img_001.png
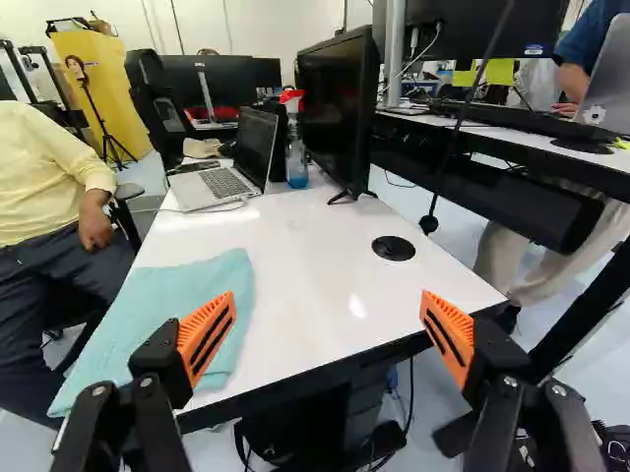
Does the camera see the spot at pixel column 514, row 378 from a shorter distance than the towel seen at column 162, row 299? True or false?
true
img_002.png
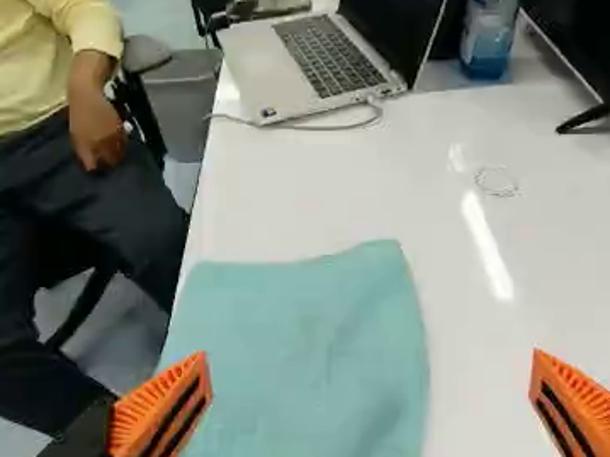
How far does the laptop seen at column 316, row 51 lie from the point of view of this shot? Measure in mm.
681
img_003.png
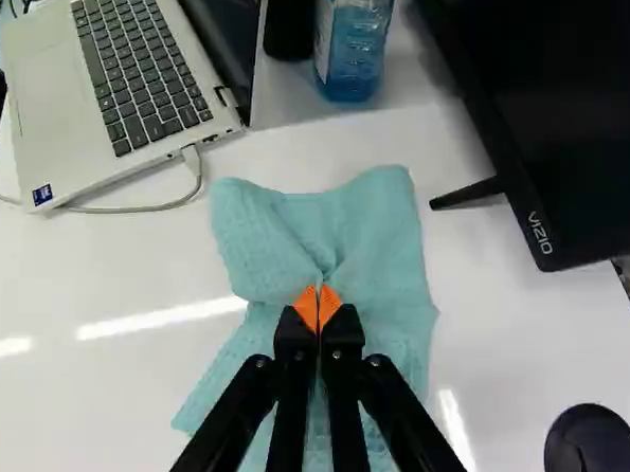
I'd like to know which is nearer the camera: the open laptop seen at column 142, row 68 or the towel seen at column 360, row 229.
towel
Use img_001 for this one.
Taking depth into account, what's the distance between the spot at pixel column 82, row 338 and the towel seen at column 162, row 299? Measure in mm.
1139
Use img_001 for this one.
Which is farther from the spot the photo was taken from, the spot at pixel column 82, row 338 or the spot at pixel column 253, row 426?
spot at pixel column 82, row 338
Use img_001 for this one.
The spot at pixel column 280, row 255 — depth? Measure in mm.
469
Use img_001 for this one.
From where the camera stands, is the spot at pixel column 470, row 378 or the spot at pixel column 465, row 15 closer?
spot at pixel column 470, row 378
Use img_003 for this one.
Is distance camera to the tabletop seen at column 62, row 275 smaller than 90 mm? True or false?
false
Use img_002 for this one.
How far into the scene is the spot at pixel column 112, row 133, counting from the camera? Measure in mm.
795
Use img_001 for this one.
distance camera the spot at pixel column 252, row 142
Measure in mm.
763
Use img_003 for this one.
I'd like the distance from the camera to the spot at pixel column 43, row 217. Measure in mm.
241
